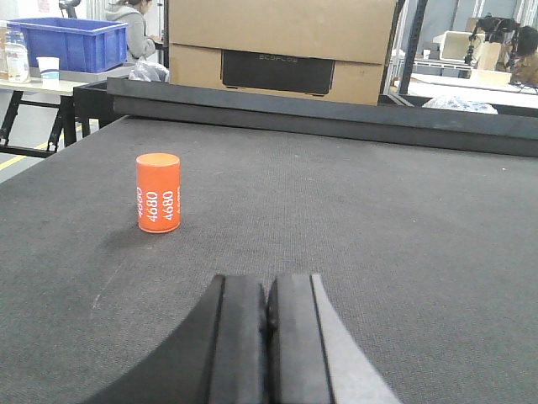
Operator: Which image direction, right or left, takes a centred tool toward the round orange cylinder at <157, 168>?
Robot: left
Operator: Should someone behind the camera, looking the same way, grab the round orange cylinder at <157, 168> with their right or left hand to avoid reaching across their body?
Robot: left
